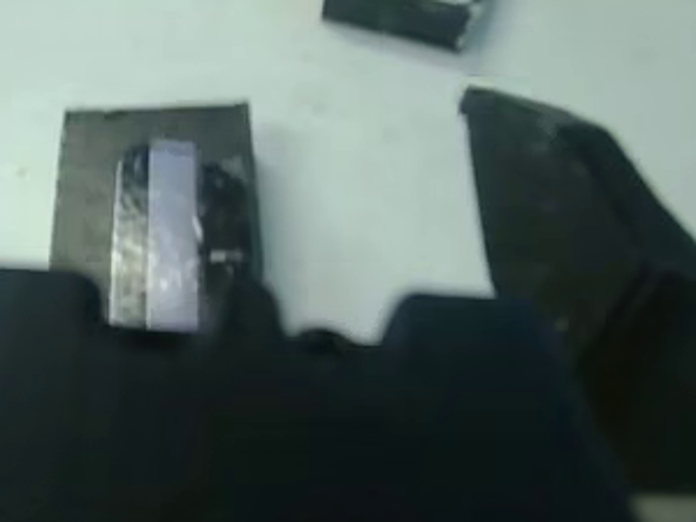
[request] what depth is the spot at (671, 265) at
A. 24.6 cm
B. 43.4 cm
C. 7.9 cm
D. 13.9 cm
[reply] C
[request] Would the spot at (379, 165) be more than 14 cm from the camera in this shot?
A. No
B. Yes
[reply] B
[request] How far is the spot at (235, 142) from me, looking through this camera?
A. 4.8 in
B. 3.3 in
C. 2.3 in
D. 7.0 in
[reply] D
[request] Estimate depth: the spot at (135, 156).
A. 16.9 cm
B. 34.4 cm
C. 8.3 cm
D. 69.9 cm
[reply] A
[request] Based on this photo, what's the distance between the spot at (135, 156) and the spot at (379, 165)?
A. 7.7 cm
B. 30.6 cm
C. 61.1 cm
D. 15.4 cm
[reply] A
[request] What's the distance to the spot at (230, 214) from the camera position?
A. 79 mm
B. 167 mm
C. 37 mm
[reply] B
